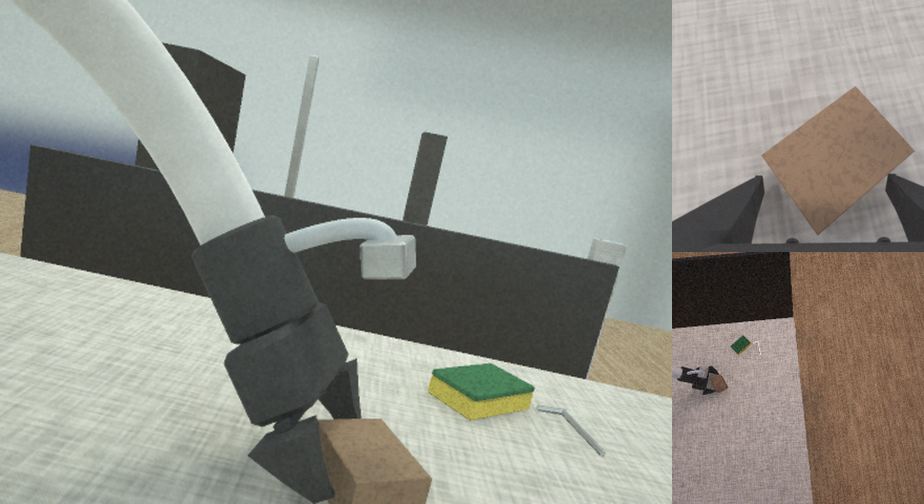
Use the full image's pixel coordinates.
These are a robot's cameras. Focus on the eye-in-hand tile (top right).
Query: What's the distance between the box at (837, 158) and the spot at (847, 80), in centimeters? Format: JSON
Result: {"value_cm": 8.0}
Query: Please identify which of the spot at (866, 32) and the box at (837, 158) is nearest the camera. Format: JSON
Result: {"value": "box at (837, 158)"}
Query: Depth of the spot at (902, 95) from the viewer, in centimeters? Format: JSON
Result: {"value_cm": 15.5}
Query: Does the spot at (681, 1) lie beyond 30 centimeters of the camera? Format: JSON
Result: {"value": false}
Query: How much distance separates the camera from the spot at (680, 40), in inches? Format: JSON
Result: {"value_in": 7.0}
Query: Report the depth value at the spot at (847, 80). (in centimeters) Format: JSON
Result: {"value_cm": 16.1}
